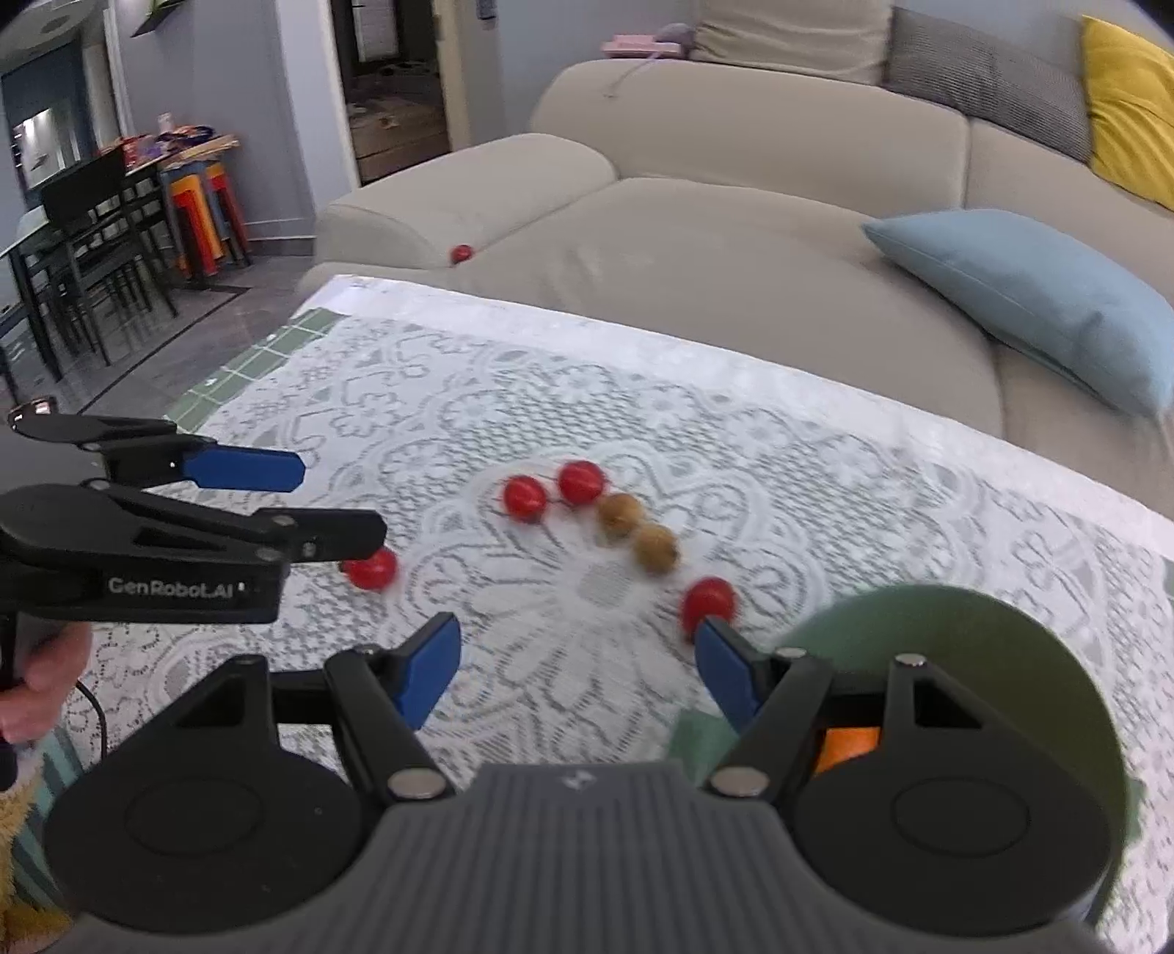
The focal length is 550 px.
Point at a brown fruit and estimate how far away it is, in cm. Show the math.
Pixel: (617, 514)
Opposite edges: (599, 524), (640, 504)
Size in the image = √((640 - 599)² + (524 - 504)²) = 46 px
Physical size ≈ 2.7 cm
Depth = focal length × physical size / size in the image = 550 × 2.7 / 46 = 32.3 cm
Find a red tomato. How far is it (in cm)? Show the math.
Pixel: (711, 597)
Opposite edges: (681, 619), (734, 590)
Size in the image = √((734 - 681)² + (619 - 590)²) = 60 px
Physical size ≈ 3.2 cm
Depth = focal length × physical size / size in the image = 550 × 3.2 / 60 = 29.3 cm
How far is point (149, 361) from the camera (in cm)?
160.9
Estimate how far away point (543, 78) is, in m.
1.224
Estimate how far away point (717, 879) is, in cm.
3.9
